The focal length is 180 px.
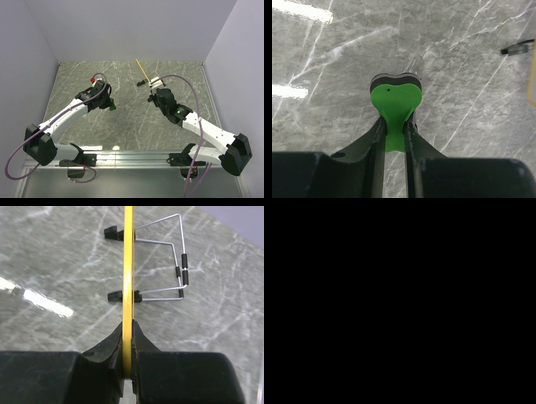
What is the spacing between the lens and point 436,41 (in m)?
0.283

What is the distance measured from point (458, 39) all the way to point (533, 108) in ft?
0.893

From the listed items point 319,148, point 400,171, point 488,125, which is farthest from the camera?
point 488,125

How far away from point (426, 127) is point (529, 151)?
330 millimetres

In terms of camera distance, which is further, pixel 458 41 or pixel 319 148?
pixel 458 41

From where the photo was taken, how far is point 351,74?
10.01 inches

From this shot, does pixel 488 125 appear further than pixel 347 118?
Yes

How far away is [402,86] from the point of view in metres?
0.126

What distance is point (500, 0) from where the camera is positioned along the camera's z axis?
30.1 centimetres

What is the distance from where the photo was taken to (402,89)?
0.127 metres

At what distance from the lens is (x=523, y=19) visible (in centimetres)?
33.0

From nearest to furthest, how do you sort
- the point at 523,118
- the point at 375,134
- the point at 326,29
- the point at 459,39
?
the point at 375,134 < the point at 326,29 < the point at 459,39 < the point at 523,118

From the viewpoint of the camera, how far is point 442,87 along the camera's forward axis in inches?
12.31

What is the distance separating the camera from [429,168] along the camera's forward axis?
33mm

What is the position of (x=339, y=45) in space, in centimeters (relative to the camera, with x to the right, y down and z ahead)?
(-8.6, -7.1, 23.8)

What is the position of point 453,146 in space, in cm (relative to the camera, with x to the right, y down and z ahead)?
(10.1, 9.7, 36.4)

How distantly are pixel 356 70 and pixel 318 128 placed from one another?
0.101 metres

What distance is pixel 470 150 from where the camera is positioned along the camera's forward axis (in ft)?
1.266

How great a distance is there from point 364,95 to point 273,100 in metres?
0.118

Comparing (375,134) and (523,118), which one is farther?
(523,118)

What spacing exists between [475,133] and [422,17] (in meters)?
0.255

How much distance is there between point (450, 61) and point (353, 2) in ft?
0.563

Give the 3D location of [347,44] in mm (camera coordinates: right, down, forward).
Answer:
(-76, -73, 241)
